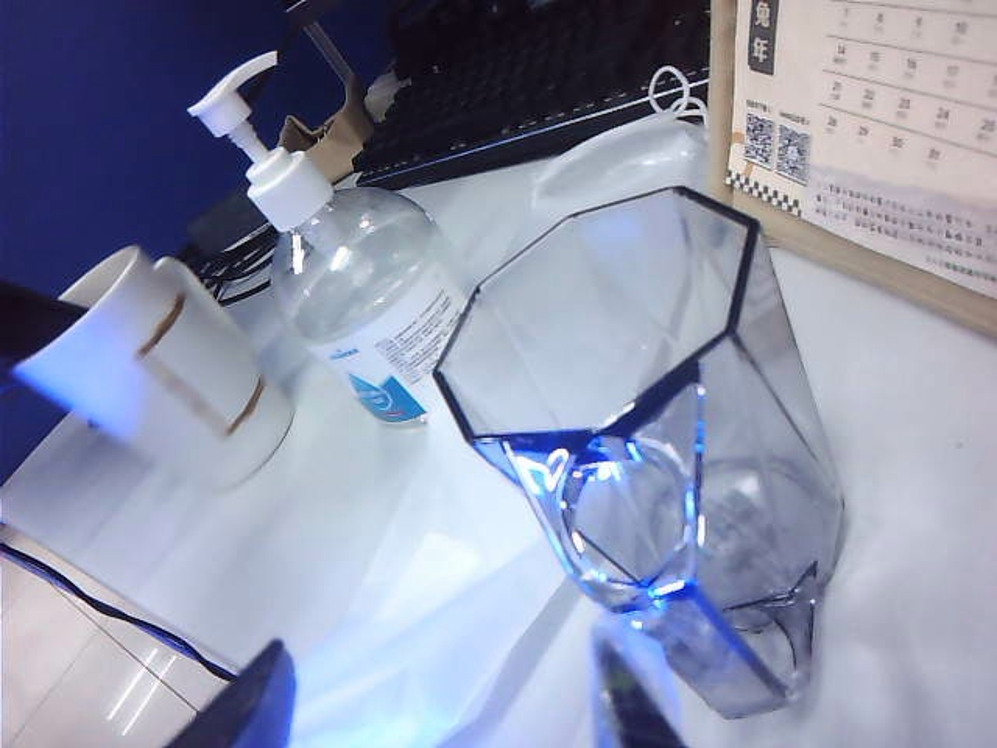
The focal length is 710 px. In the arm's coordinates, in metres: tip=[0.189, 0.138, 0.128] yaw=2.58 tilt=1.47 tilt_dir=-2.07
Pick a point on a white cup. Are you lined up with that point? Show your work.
White cup: pixel (153, 365)
Going straight down, the gripper lands: below the image
Gap right in the image ≈ -0.209 m
Gap up in the image ≈ 0.220 m
Image right, in the arm's axes = (cos(yaw), sin(yaw)) = (cos(2.58), sin(2.58)) = (-0.846, 0.533)
Image up, in the arm's axes = (-sin(yaw), cos(yaw)) = (-0.533, -0.846)
Move = gap right × image right + gap up × image up = -0.209 × (-0.846, 0.533) + 0.220 × (-0.533, -0.846) = (0.060, -0.298) m
Target = tip + move = (0.189, 0.138) + (0.060, -0.298) = (0.249, -0.160) m
Length of the move = √(0.060² + (-0.298)²) = 0.304 m
Lined up (within 0.02 m)? 0.304 ≥ 0.02, so no
